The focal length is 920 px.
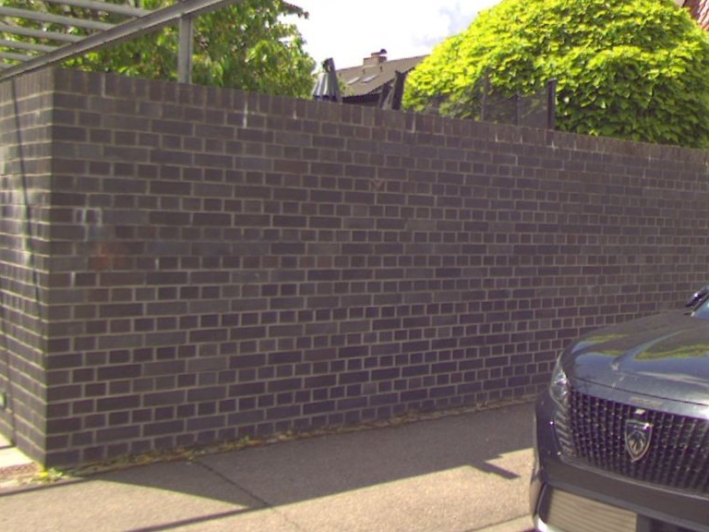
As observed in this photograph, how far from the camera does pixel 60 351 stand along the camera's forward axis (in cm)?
491

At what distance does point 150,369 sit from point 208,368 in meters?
0.35

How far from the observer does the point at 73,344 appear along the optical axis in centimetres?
491

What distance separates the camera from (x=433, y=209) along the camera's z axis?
6.17 meters

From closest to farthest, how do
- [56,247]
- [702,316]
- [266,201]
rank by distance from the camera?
[702,316]
[56,247]
[266,201]

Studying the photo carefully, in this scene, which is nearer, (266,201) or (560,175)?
(266,201)

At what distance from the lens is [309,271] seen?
225 inches

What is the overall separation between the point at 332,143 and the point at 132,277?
144 centimetres

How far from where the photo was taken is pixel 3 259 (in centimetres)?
564

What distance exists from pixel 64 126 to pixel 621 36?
622cm

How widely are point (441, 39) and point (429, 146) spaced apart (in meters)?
4.98

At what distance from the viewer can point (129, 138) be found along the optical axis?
500 centimetres

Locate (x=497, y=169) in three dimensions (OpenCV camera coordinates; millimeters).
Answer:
(1034, -667, 6485)

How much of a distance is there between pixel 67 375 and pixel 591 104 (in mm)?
5951

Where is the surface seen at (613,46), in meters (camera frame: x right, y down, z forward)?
(2.59, -2.11, 8.88)

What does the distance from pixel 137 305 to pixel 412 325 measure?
6.18 ft

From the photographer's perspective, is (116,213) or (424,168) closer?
(116,213)

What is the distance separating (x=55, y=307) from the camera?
4.84 m

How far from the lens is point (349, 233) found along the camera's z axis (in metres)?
5.82

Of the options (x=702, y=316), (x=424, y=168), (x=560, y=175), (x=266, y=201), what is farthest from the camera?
(x=560, y=175)

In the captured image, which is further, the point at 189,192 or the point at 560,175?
the point at 560,175

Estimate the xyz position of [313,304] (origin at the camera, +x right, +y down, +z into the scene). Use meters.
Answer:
(-0.24, 0.23, 5.74)

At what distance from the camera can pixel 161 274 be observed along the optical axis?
5168 mm
